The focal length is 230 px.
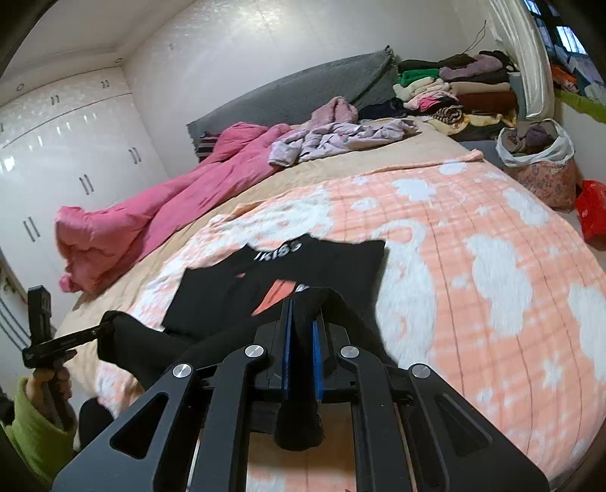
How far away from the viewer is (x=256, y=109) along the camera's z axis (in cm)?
188.0

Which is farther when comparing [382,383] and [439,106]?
[439,106]

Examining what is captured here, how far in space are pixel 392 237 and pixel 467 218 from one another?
0.489 ft

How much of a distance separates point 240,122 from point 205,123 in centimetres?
53.5

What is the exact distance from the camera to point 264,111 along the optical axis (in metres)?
1.869

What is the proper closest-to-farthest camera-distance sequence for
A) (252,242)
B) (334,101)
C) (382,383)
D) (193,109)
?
1. (382,383)
2. (252,242)
3. (334,101)
4. (193,109)

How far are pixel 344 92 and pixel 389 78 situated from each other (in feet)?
1.391

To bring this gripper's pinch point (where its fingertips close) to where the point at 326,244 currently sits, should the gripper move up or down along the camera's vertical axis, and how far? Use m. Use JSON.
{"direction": "up", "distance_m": 0.043}

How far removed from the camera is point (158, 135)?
232.3 cm

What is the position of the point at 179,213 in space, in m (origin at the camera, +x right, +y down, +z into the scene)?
(-0.564, -0.164, 0.965)

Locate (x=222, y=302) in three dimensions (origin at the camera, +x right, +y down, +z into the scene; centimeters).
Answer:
(-12.8, 8.8, 35.7)

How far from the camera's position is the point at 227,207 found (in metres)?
0.905

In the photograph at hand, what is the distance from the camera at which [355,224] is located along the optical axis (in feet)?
1.468

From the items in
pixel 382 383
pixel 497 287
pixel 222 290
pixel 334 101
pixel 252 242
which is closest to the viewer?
pixel 382 383

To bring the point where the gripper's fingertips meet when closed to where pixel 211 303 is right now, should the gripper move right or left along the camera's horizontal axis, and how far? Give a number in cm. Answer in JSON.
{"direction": "left", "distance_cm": 15.2}

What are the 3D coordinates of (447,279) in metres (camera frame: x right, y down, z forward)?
(0.187, 0.040, 0.254)

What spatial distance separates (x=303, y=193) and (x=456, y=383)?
625 mm

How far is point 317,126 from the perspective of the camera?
151.8 cm

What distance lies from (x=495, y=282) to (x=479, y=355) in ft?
0.345

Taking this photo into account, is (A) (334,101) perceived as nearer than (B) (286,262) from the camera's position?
No

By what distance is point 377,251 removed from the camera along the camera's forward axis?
0.333 meters

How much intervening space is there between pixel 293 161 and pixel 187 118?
2.019 m

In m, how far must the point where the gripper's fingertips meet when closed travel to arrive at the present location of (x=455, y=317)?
0.194

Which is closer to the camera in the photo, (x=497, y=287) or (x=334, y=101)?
(x=497, y=287)

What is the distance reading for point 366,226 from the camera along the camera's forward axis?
427mm

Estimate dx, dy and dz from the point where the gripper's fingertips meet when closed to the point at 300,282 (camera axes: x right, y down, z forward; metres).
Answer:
(-0.003, 0.015, 0.219)

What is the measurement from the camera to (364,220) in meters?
0.450
